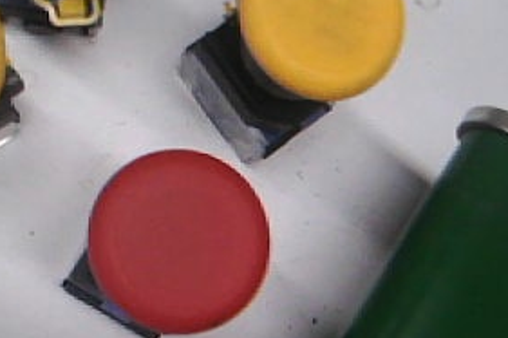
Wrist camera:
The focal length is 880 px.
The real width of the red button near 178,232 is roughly 3.8 centimetres.
